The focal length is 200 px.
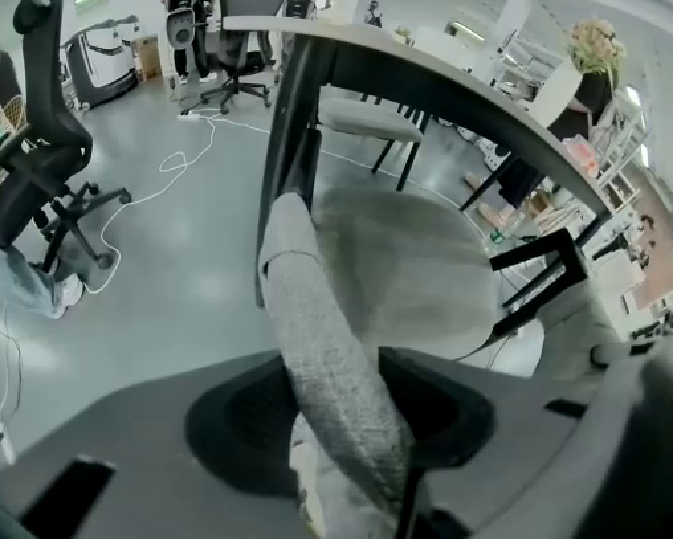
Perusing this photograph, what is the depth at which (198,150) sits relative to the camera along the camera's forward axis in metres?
0.971

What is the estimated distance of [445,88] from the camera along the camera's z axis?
0.456 ft

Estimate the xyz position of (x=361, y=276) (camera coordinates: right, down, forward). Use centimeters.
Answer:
(4.0, 1.1, 32.3)

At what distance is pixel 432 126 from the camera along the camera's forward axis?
1.952 metres

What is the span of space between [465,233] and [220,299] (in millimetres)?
794

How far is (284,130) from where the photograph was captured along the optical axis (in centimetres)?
20.0

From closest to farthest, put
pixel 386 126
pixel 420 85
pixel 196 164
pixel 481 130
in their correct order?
pixel 420 85, pixel 481 130, pixel 386 126, pixel 196 164

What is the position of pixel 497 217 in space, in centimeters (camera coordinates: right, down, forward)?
(127.8, -38.6, 128.6)

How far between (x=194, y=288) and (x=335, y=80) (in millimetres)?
784

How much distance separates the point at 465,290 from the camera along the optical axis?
1.163 ft

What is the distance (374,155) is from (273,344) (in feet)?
4.350

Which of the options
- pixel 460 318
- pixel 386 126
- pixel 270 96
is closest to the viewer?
pixel 460 318

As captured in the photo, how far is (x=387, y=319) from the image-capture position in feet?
0.991

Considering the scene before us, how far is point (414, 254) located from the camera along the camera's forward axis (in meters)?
0.361

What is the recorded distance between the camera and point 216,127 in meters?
1.100

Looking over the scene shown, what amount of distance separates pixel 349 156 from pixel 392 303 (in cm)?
118.7

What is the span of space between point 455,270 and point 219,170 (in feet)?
3.892

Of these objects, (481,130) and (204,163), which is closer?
(481,130)

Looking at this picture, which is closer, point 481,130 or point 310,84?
point 310,84

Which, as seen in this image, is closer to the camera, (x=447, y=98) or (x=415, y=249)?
(x=447, y=98)

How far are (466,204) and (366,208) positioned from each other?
1128 millimetres

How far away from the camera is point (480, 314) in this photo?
33.9cm

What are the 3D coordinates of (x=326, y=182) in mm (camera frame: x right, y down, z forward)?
(-57, -481, 1032)
